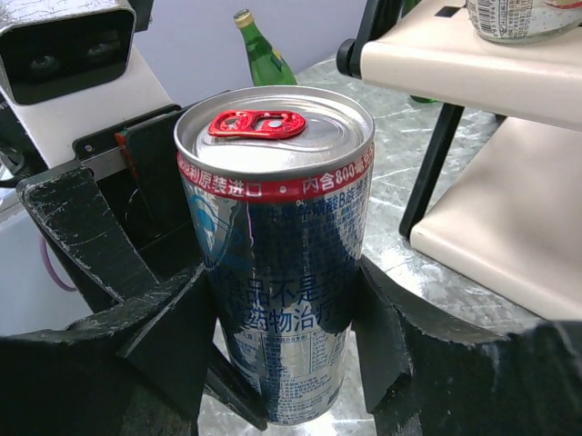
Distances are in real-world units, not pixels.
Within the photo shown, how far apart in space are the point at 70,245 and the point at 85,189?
0.065 ft

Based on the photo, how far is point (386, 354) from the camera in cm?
8.3

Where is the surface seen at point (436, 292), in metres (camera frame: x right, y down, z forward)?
(0.138, 0.075, 0.353)

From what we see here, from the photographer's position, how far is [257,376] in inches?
5.01

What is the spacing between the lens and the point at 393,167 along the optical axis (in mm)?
478

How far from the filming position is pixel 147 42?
67.0 centimetres

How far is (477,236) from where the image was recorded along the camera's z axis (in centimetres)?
34.4

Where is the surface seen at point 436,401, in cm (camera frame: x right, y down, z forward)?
(2.3, 3.1, 5.9)

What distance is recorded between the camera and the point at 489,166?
1.275 ft

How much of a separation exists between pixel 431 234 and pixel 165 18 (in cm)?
61.3

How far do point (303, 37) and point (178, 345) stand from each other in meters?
0.77

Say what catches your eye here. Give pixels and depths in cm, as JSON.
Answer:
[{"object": "shelf", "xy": [473, 73], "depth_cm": 19.0}]

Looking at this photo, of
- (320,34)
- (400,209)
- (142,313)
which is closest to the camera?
(142,313)

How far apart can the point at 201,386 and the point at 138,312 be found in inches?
1.84

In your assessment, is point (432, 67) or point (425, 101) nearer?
point (432, 67)

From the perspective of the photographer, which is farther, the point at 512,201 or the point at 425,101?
the point at 425,101

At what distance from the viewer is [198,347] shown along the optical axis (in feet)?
0.37

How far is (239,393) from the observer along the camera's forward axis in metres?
0.13
